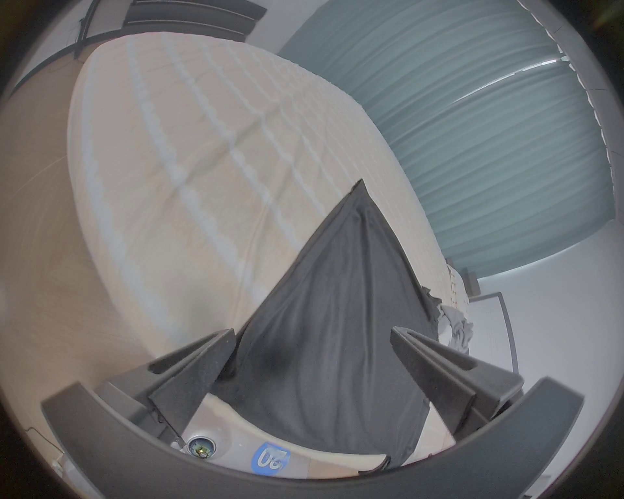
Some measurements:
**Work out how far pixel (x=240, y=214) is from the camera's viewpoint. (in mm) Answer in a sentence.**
Measured from the camera, pixel (x=240, y=214) is 159 millimeters away.

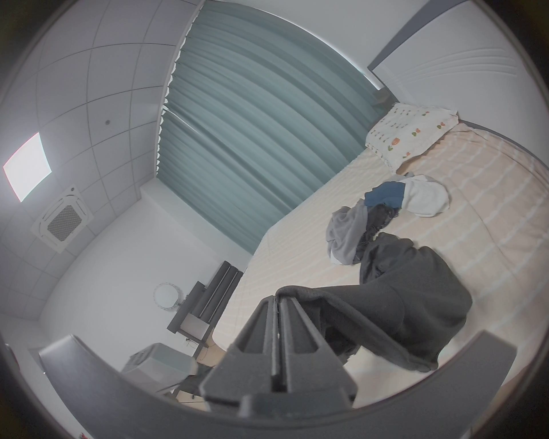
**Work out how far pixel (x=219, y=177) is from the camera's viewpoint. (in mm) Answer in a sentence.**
Measured from the camera, pixel (x=219, y=177) is 2156 millimeters away.

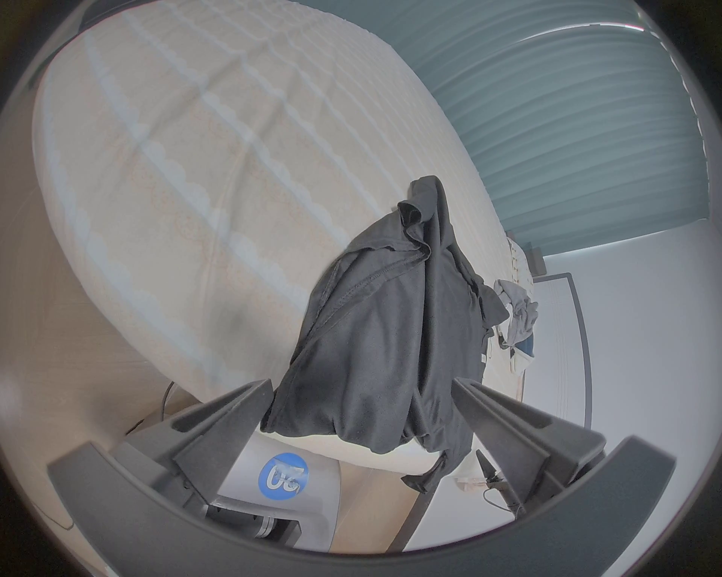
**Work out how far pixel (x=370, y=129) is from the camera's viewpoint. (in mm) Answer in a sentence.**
Measured from the camera, pixel (x=370, y=129) is 252 millimeters away.

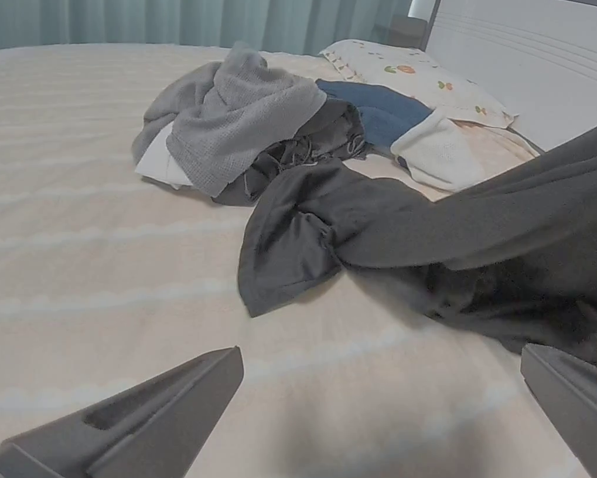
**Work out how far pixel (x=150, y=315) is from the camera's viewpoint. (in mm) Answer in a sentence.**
Measured from the camera, pixel (x=150, y=315) is 228 millimeters away.

